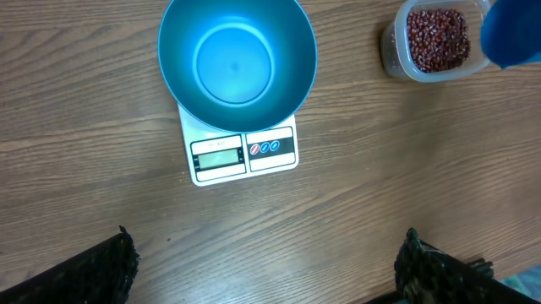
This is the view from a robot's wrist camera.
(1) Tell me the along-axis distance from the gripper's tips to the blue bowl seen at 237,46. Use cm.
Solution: 29.9 cm
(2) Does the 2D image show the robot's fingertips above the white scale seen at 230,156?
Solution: no
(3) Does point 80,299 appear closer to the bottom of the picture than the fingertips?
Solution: yes
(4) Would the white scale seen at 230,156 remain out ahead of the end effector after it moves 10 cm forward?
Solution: yes
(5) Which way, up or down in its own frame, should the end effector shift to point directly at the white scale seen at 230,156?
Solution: down
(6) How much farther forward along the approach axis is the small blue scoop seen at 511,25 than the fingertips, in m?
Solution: 0.271 m
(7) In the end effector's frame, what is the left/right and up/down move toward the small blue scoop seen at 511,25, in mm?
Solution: 273 mm to the right and 66 mm up
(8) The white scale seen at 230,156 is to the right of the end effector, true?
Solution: no
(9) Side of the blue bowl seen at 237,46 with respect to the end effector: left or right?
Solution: left
